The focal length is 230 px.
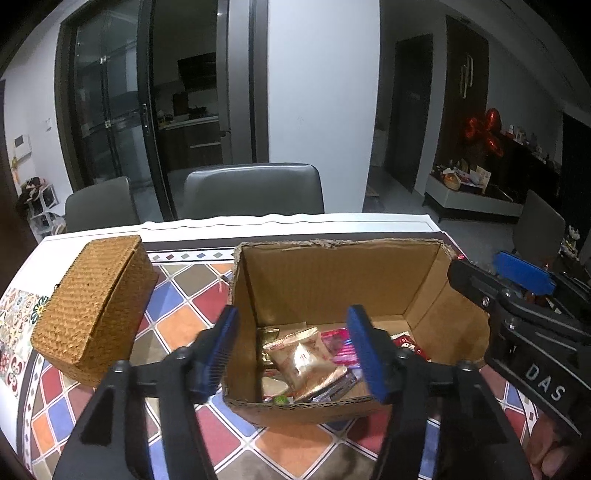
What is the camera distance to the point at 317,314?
28.6 centimetres

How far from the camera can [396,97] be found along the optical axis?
7.931 ft

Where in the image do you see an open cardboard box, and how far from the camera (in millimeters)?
(332,280), 246 millimeters

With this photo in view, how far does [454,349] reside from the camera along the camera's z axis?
7.48 inches

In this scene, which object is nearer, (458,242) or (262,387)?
(262,387)

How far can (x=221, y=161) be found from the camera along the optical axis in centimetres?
292.7

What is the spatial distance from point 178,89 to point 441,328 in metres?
3.846

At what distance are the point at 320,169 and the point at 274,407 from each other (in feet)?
4.182

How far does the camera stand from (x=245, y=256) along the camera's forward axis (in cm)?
21.5

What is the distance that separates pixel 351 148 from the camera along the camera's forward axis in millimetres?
1163

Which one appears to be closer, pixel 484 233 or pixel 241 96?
pixel 241 96

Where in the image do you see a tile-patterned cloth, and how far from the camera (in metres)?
(177, 321), 0.308 metres

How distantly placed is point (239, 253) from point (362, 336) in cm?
13.8

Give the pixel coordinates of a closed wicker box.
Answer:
[92,302]

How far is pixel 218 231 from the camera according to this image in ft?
1.648

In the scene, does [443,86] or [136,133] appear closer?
[136,133]

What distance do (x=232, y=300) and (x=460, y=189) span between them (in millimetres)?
2396

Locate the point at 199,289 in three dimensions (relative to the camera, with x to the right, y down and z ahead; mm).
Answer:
(-161, 66, 363)

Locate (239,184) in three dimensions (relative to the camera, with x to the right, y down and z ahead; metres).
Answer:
(-0.135, -0.170, 0.552)

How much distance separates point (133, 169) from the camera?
1.216 meters
